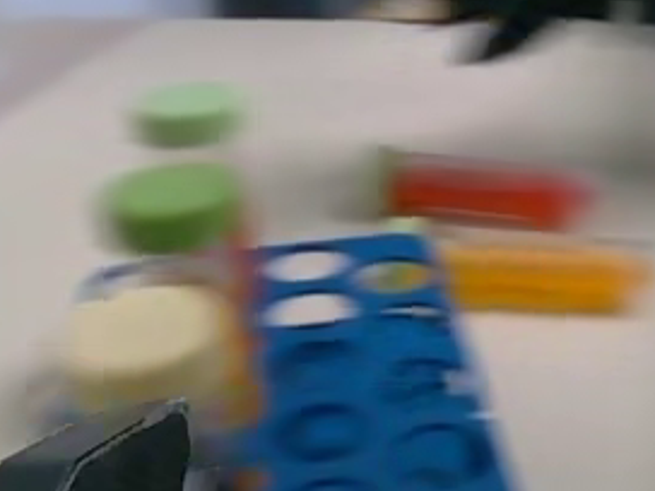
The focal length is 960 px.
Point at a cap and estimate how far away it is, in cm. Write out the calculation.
Location: (179, 116)
Edge pixels: (136, 116), (242, 116)
Span in the image = 242 - 136 = 106 px
Physical span ≈ 3.3 cm
Depth = focal length · physical span / span in the image = 960 · 3.3 / 106 = 29.9 cm
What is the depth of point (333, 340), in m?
0.314
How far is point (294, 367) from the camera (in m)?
0.308
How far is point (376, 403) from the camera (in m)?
0.285
